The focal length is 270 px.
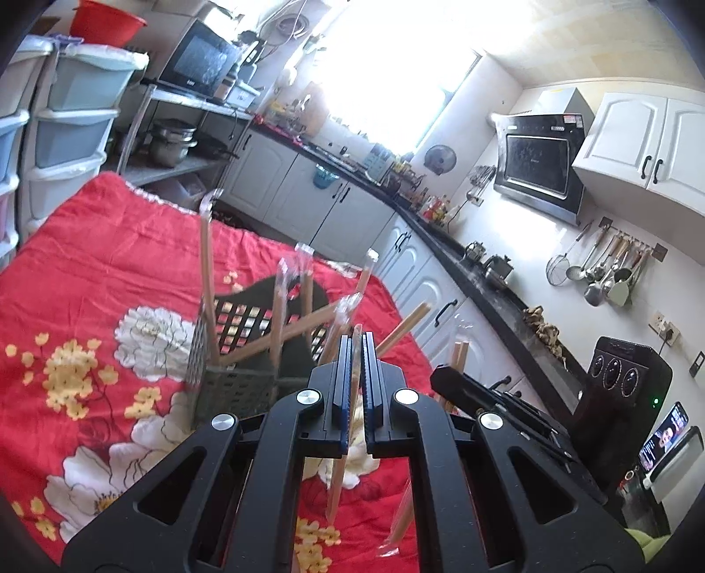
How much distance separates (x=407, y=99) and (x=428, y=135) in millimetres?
412

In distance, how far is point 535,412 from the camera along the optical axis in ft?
0.497

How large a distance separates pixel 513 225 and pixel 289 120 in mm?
1845

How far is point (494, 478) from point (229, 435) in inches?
2.71

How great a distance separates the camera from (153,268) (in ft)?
1.063

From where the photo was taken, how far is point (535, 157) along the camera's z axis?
122.9 centimetres

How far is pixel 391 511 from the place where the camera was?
233mm

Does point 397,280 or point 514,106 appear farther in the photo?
point 514,106

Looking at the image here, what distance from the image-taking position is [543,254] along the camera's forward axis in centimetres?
120.7

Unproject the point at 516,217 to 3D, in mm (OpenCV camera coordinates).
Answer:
(1075, -416, 1512)

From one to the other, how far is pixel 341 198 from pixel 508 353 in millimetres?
1536

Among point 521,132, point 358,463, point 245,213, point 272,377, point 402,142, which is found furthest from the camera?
point 402,142

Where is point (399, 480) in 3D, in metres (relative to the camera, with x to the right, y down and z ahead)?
(0.063, 0.260, 0.282)

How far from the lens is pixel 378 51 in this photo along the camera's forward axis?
6.062 ft

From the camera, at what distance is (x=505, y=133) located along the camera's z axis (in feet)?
4.812

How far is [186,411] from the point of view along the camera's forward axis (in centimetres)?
21.3

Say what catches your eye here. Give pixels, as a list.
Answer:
- red floral cloth [88, 273]
- phone [665, 436]
- black counter [462, 265]
- dark mesh utensil basket [228, 383]

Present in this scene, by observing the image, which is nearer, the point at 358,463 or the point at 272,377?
the point at 272,377
